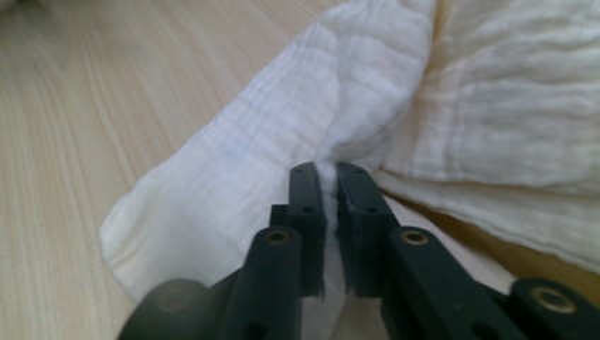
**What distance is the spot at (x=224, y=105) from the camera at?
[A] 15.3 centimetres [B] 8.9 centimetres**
[A]

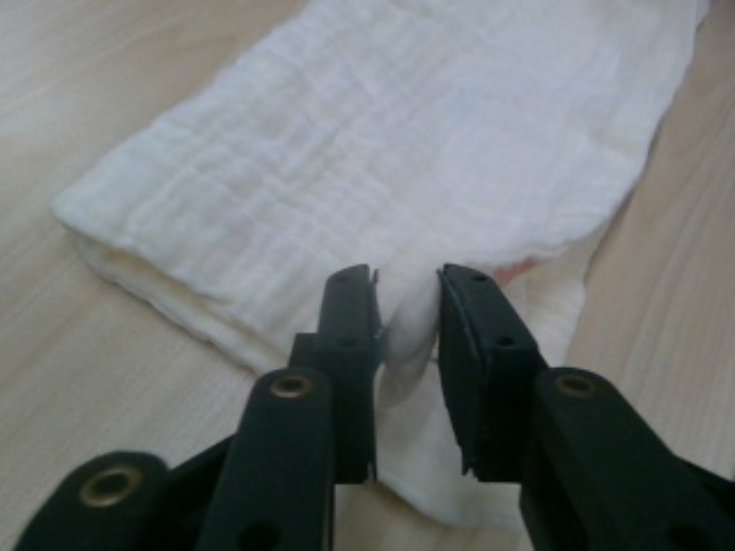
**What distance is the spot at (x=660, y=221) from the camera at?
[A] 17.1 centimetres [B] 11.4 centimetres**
[A]

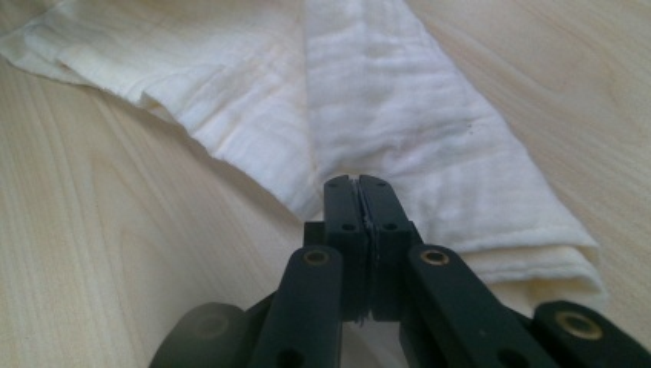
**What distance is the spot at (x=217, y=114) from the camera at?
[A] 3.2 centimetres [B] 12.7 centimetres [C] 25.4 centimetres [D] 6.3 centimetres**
[B]

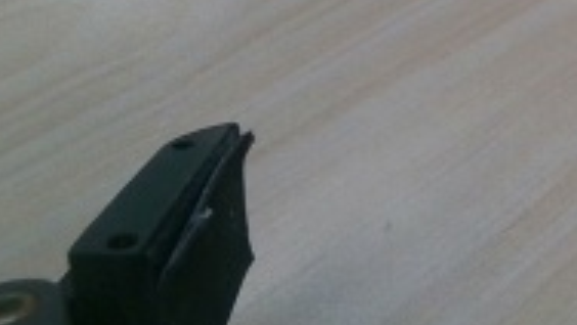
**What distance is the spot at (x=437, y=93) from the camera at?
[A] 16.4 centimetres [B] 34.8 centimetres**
[A]

